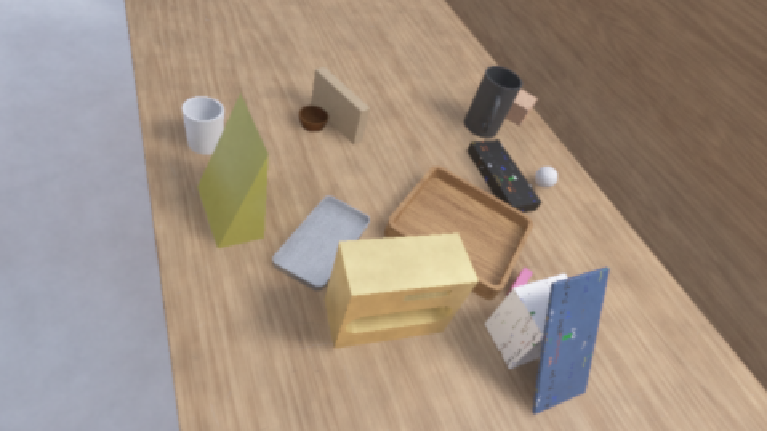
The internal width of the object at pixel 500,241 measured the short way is 0.16 m.
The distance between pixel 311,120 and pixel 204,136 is 0.19 m.
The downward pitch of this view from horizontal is 48 deg.
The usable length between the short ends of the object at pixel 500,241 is 0.18 m.
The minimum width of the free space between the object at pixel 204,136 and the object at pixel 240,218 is 0.06 m.
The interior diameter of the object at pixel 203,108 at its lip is 0.05 m.
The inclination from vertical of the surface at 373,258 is 90 deg.
